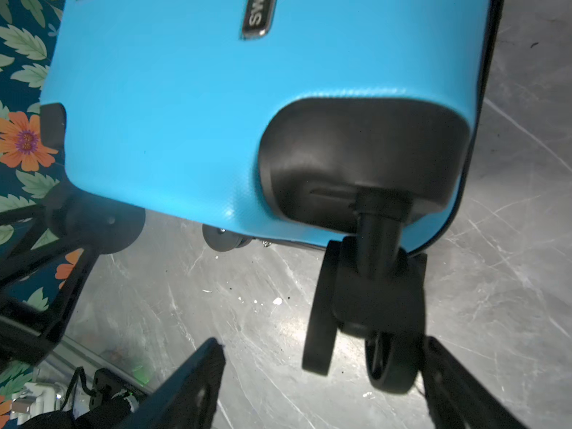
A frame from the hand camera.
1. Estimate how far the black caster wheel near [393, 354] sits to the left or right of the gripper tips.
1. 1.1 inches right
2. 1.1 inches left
1
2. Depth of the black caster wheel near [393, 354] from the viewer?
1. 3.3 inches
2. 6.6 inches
1
